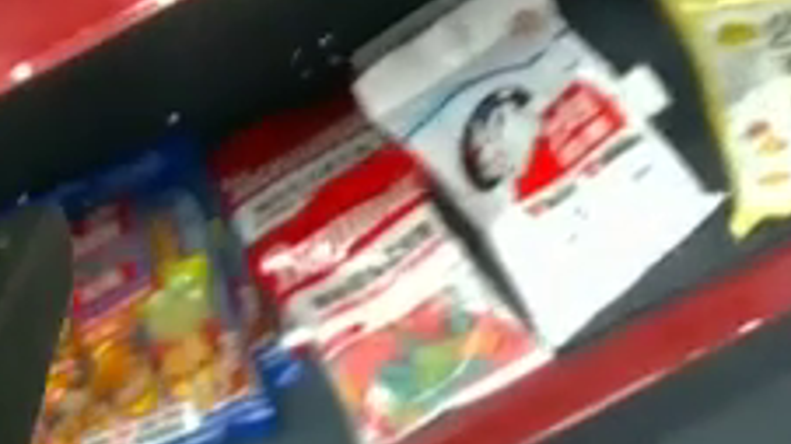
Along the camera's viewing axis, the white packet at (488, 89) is 728 millimeters out.
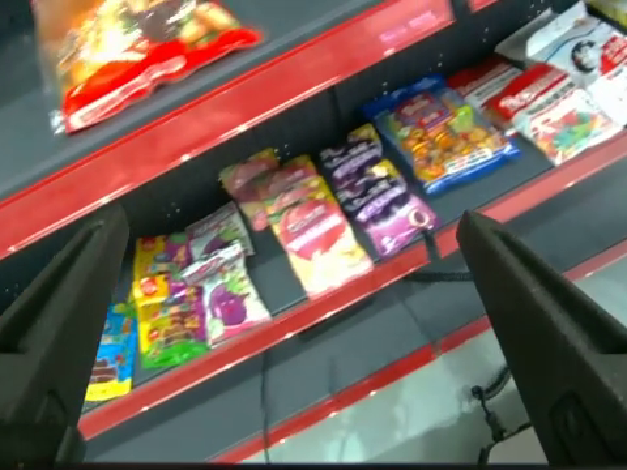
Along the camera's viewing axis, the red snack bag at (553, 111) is 696 millimeters out.
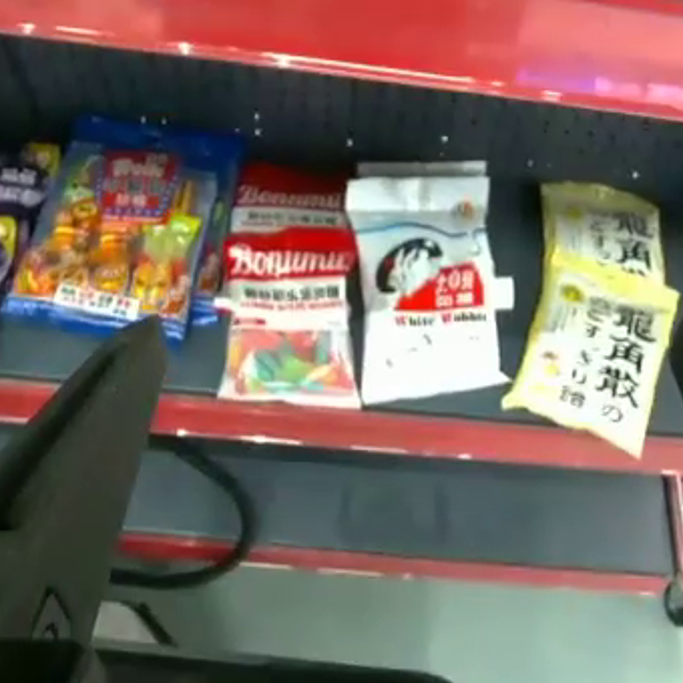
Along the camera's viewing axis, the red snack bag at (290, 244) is 622 millimeters out.
